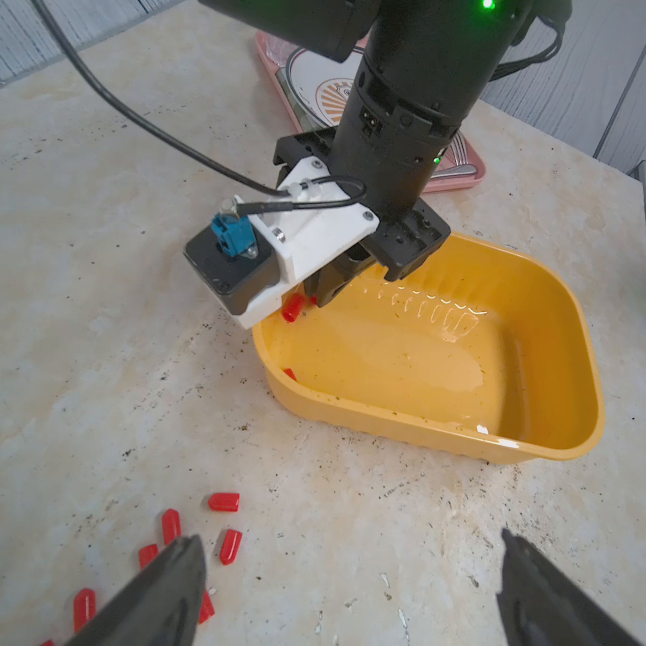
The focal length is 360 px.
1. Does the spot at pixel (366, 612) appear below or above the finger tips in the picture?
below
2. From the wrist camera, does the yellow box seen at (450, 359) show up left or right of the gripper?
right
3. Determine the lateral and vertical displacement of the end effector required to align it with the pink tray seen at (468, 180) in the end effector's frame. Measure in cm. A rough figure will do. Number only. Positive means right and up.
(16, 5)
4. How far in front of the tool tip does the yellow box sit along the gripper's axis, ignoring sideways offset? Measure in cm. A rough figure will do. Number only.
21
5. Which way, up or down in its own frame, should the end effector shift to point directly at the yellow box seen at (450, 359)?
down
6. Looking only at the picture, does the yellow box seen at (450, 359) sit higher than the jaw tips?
yes
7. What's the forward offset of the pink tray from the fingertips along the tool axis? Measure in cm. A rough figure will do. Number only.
40
